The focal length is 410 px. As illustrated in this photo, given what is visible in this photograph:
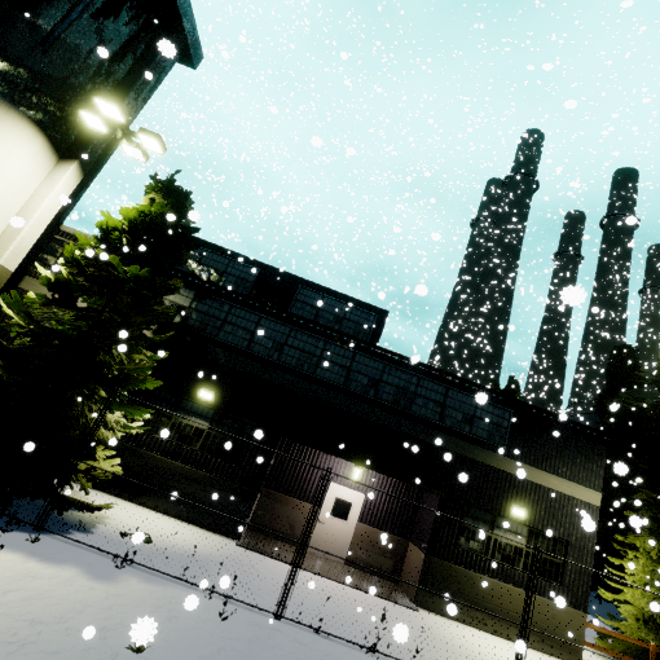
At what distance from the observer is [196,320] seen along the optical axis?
633 inches

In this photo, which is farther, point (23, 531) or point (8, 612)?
point (23, 531)

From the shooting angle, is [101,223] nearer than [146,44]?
Yes

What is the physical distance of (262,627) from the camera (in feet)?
28.6

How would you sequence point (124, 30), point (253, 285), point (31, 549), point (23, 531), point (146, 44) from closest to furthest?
point (31, 549)
point (23, 531)
point (124, 30)
point (146, 44)
point (253, 285)

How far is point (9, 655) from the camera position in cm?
563

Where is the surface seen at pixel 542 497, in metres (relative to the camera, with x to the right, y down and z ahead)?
(7.94, 6.14, 15.12)

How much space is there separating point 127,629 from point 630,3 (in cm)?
1214

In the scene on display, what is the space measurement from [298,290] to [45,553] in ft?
43.5

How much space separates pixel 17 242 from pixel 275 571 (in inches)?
472

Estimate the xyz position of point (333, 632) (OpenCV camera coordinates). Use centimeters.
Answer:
(15, 662, 966)

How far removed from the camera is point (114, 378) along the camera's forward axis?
1069 cm

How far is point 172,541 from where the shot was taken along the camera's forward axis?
11938 millimetres

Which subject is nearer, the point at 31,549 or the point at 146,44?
the point at 31,549

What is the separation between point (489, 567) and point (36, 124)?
778 inches

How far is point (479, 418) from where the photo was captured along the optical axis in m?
15.8

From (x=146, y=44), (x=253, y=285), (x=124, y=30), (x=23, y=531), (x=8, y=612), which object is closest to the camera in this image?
(x=8, y=612)

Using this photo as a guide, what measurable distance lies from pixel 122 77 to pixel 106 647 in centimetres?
1579

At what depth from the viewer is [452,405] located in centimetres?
1590

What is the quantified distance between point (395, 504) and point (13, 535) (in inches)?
472

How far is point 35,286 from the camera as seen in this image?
1584cm

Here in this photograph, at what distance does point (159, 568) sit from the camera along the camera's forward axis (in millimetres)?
9821

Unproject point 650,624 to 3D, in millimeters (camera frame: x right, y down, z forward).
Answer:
(12212, 11099, 15501)
